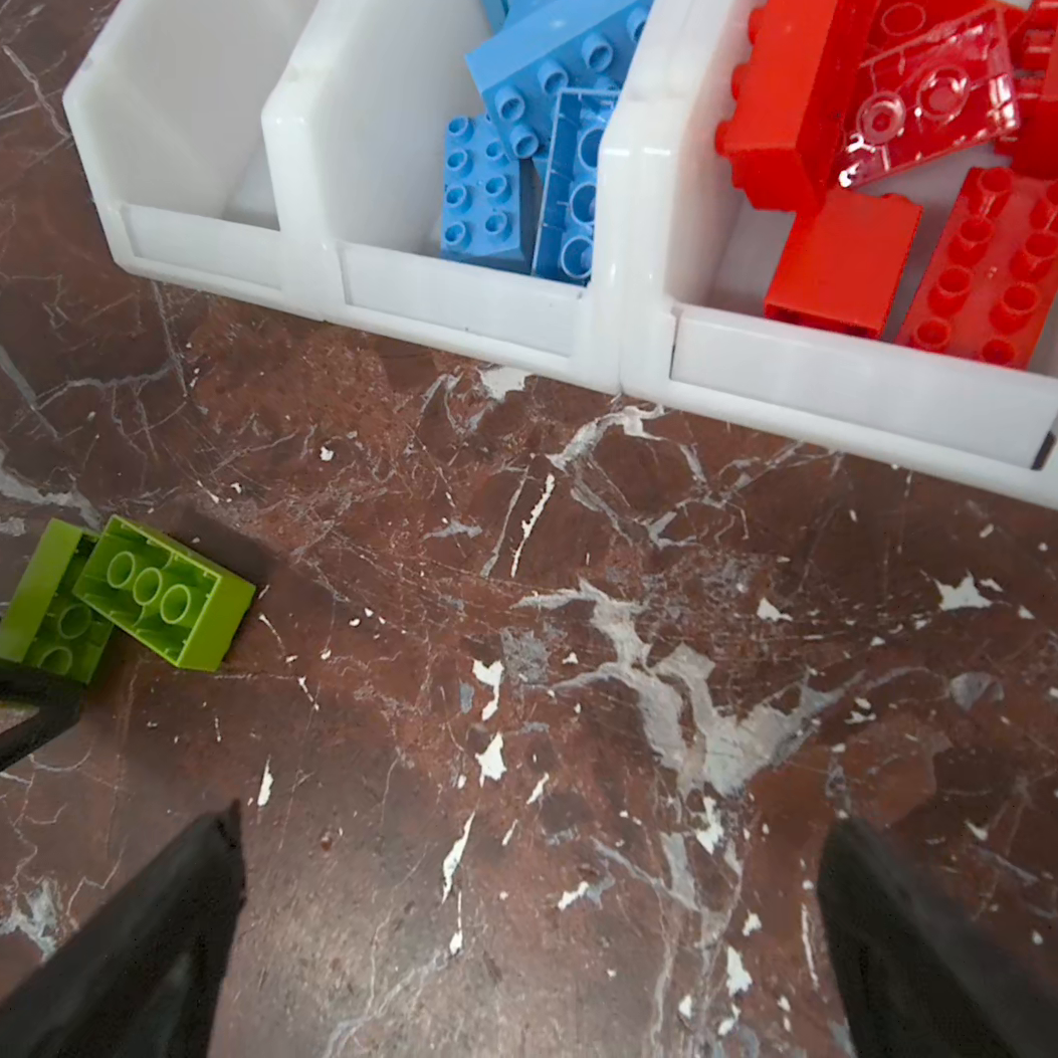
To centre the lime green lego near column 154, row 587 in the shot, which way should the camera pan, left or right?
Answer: left
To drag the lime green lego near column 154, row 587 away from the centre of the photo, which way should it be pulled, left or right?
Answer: left
